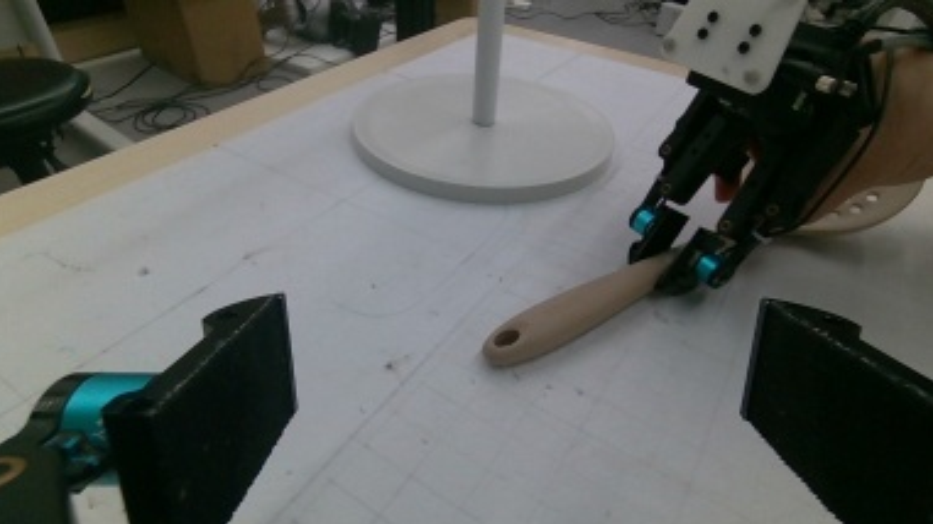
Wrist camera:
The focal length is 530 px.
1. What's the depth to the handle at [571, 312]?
I'd say 266 millimeters.
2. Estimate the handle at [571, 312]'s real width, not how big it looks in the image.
Best guess: 21 millimeters.
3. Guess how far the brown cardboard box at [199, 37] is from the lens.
About 1901 millimeters.
